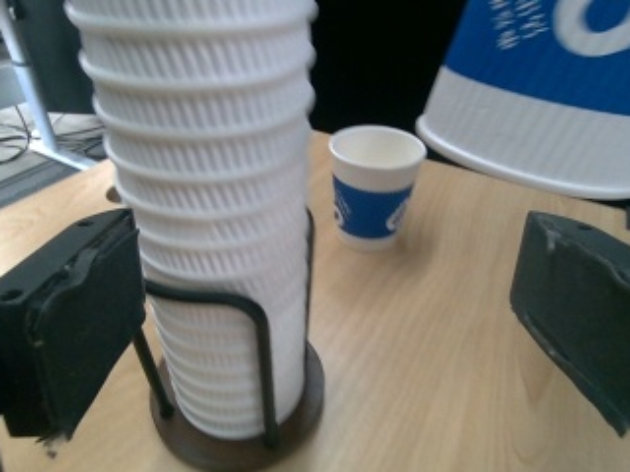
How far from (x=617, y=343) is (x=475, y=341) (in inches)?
10.21

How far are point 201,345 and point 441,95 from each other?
0.142 metres

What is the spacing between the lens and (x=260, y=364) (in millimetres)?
189

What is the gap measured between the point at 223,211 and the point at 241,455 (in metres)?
0.151

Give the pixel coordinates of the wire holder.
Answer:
(264,341)

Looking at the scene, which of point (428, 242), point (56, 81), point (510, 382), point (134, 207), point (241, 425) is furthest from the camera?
point (56, 81)

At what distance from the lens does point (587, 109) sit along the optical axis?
4.50 inches

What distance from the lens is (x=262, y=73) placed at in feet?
0.412

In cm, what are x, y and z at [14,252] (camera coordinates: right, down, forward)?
(-26.8, 1.5, 37.0)

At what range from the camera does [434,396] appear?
0.276 metres

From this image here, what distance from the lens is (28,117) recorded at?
1.985m

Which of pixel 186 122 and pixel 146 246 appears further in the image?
pixel 146 246

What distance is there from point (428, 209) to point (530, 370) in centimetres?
20.0

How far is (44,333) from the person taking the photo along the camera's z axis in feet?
0.206

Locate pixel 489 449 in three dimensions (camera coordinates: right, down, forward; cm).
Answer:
(10.1, 12.4, 25.0)

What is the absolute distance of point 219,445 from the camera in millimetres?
232

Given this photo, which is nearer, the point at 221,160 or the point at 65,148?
the point at 221,160

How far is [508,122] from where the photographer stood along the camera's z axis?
122mm
